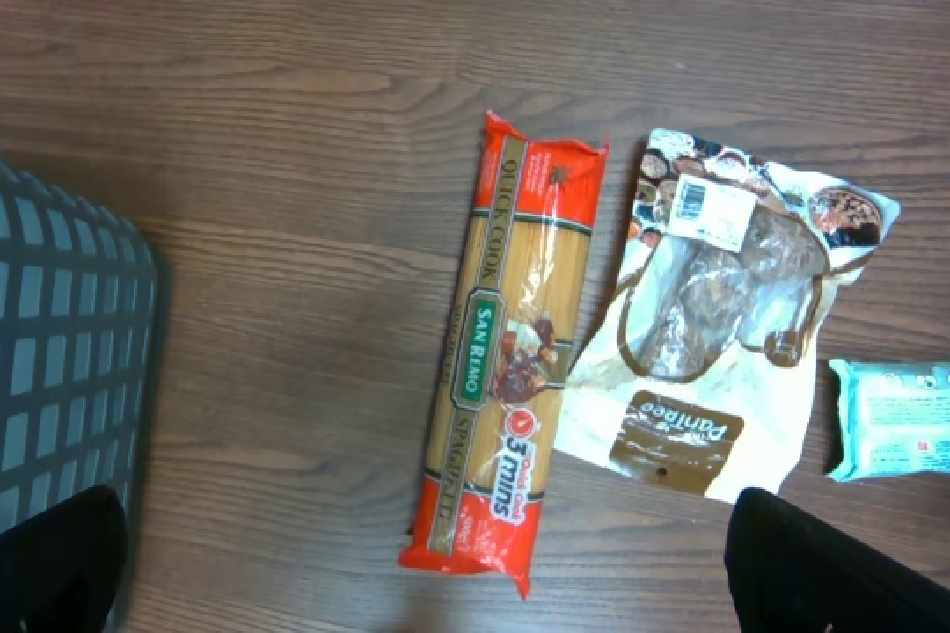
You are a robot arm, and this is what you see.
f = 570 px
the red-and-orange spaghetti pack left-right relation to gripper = right
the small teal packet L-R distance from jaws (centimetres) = right by 30.9
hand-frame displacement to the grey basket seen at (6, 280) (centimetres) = left by 17.7, down by 2.0, forward by 15.4
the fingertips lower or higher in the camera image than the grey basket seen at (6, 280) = lower
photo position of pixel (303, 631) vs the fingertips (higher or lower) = lower
